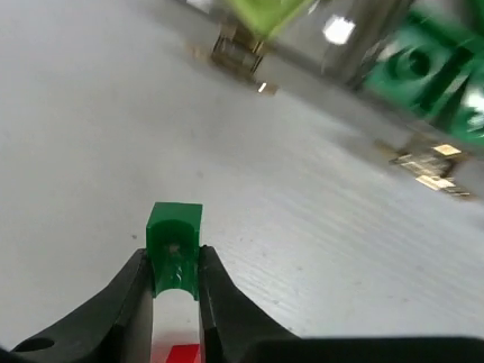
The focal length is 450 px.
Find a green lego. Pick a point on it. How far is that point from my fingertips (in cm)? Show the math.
Where the fingertips would meet: pixel (177, 257), depth ≈ 14.9 cm
Green lego: pixel (174, 221), depth ≈ 14.0 cm
Forward = object depth - fingertip depth = 14.0 - 14.9 = -0.9 cm
Right of the fingertips ≈ -0.1 cm
Down from the fingertips ≈ -1.2 cm
Total distance = √(forward² + right² + down²) = √((-0.9)² + (-0.1)² + (-1.2)²) = 1.5 cm
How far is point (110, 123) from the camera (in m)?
0.22
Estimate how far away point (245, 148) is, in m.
0.21
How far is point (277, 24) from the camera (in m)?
0.17
